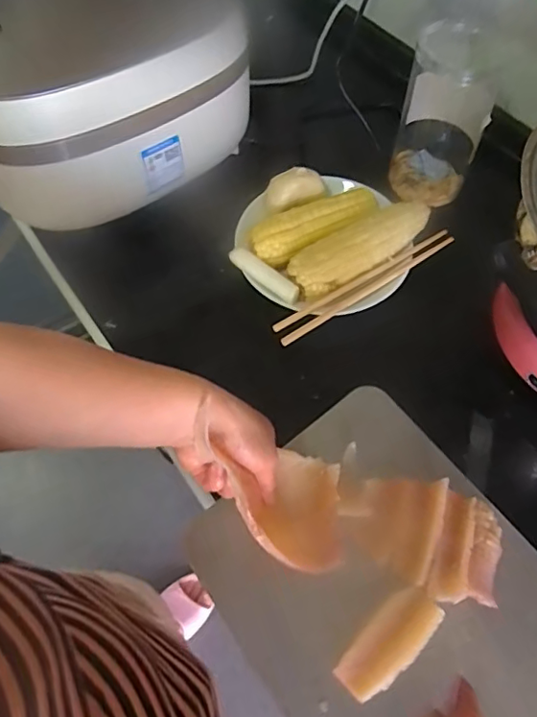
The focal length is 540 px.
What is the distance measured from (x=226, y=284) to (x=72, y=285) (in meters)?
0.167

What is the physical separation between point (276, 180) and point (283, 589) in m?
0.401

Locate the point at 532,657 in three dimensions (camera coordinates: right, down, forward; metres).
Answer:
(0.211, 0.231, 0.448)

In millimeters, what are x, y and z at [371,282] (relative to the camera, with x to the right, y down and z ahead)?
(111, -83, 561)

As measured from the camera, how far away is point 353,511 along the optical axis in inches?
19.56

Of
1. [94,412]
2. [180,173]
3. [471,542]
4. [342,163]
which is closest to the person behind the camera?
[94,412]

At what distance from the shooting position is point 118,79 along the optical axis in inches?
18.72

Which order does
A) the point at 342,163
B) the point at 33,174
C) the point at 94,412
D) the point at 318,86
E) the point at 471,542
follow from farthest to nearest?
the point at 318,86
the point at 342,163
the point at 33,174
the point at 471,542
the point at 94,412

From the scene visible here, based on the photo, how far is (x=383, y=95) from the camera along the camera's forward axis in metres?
0.727

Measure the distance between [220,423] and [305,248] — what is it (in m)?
0.233

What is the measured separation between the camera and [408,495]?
49.1cm

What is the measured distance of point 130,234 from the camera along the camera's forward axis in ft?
2.084

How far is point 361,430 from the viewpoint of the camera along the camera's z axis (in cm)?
54.1

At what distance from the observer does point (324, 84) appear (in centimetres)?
75.9

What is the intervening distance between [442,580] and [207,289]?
37.8 centimetres

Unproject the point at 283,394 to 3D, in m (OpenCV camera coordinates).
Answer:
(0.017, 0.031, 0.553)

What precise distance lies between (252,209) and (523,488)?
45.5 centimetres

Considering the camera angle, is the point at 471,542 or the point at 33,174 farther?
the point at 33,174

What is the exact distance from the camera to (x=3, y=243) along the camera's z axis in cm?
164.6

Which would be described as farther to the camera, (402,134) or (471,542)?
(402,134)

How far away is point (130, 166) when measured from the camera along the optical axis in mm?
561

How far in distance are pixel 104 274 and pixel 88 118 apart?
7.04 inches
